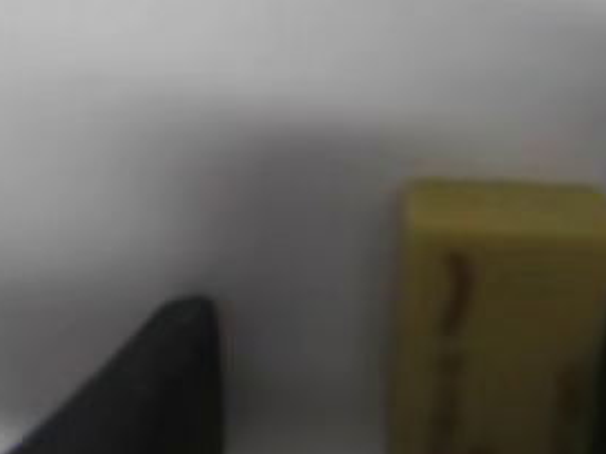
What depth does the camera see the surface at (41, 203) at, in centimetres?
11.3
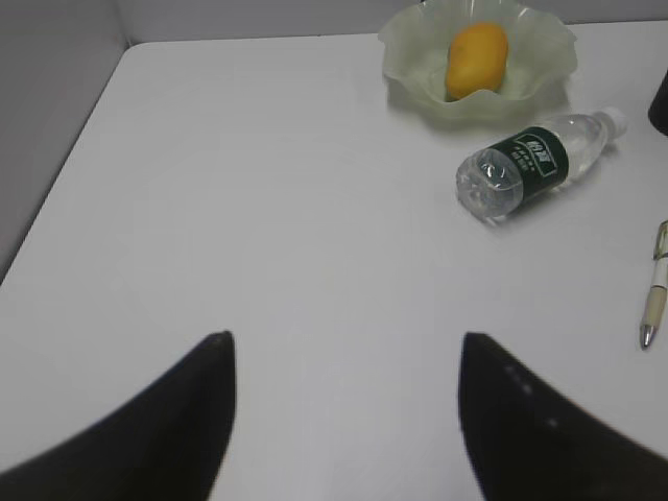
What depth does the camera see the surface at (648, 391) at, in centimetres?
34.4
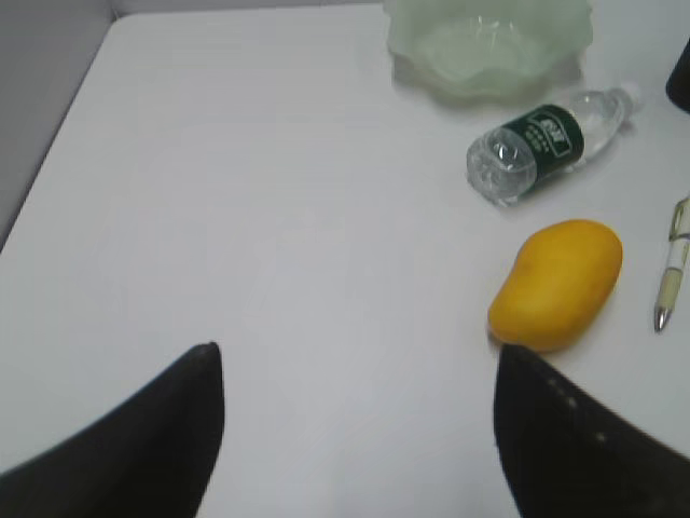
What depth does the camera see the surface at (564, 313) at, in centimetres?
33.3
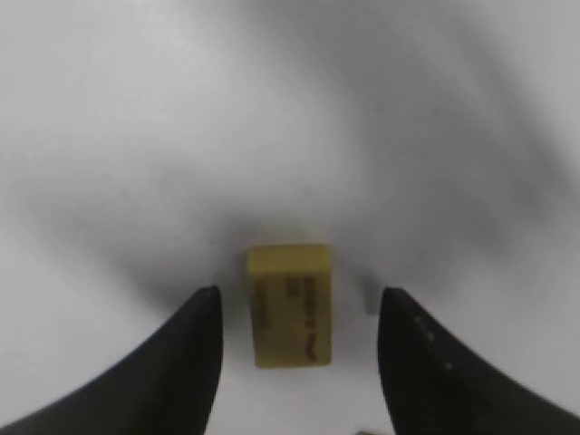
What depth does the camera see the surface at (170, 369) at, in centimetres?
8.0
